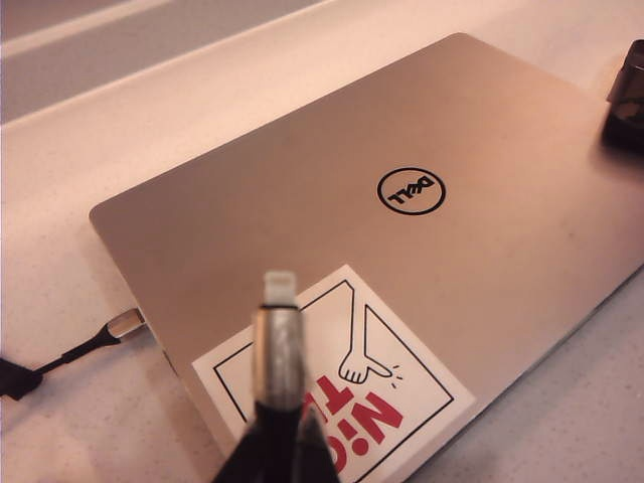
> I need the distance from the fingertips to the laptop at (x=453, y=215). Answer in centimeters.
18.8 cm
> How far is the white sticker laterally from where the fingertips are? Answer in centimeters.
3.2 cm right
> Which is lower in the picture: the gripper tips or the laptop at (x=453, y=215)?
the gripper tips
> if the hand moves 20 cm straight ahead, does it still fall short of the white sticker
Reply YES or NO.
NO
